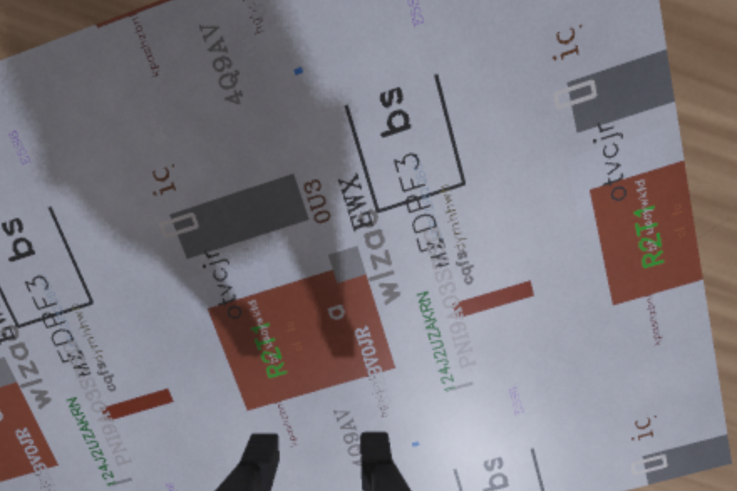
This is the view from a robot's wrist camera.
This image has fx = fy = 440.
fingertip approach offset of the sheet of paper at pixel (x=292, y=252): 32 mm
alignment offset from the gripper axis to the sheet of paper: 11 mm left / 54 mm up
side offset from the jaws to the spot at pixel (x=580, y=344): 91 mm right
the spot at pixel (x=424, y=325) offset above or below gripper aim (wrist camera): 28 mm up
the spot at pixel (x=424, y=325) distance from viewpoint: 156 mm
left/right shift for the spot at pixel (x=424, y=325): 35 mm right
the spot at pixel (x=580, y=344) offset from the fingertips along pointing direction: 30 mm
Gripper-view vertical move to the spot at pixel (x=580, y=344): Up
